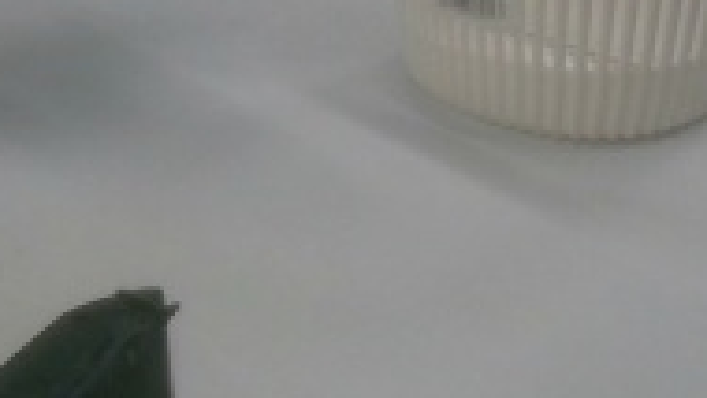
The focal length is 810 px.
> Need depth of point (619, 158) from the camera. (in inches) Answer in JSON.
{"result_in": 11.9}
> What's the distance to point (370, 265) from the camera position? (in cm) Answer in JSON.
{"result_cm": 25.8}
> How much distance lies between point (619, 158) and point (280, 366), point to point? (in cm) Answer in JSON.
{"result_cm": 15.6}
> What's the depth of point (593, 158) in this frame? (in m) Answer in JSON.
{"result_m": 0.302}
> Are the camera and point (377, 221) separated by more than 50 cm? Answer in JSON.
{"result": false}
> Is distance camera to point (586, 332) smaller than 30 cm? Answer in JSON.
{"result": true}
